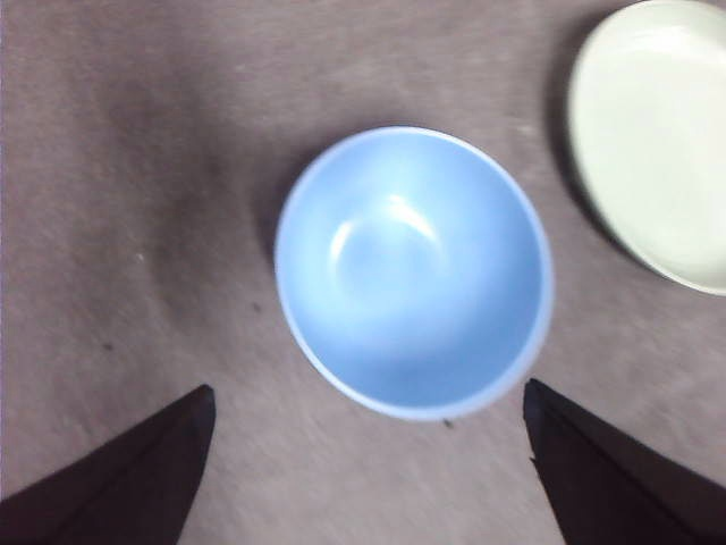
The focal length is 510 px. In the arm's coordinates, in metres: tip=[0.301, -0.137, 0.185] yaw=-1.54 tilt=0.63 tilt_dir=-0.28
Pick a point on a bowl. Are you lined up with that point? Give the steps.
Bowl: at (414, 274)
Going straight down, the gripper lands at: (308, 396)
Gap right in the image: about 0.058 m
Gap up in the image: about 0.068 m
Image right, in the arm's axes = (cos(yaw), sin(yaw)) = (cos(-1.54), sin(-1.54)) = (0.031, -1.000)
Image up, in the arm's axes = (-sin(yaw), cos(yaw)) = (1.000, 0.031)
Move = gap right * image right + gap up * image up = 0.058 * (0.031, -1.000) + 0.068 * (1.000, 0.031) = (0.070, -0.056) m
New position = tip + move = (0.301, -0.137) + (0.070, -0.056) = (0.371, -0.193) m
Length of the move = sqrt(0.070^2 + (-0.056)^2) = 0.090 m
Lined up (within 0.02 m)? 0.090 >= 0.02, so no
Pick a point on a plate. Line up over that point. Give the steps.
Plate: at (658, 136)
Going straight down, the gripper lands at: (308, 396)
Gap right in the image: about 0.233 m
Gap up in the image: about 0.171 m
Image right, in the arm's axes = (cos(yaw), sin(yaw)) = (cos(-1.54), sin(-1.54)) = (0.031, -1.000)
Image up, in the arm's axes = (-sin(yaw), cos(yaw)) = (1.000, 0.031)
Move = gap right * image right + gap up * image up = 0.233 * (0.031, -1.000) + 0.171 * (1.000, 0.031) = (0.178, -0.228) m
New position = tip + move = (0.301, -0.137) + (0.178, -0.228) = (0.479, -0.365) m
Length of the move = sqrt(0.178^2 + (-0.228)^2) = 0.289 m
Lined up before the move (within 0.02 m)? 0.289 >= 0.02, so no
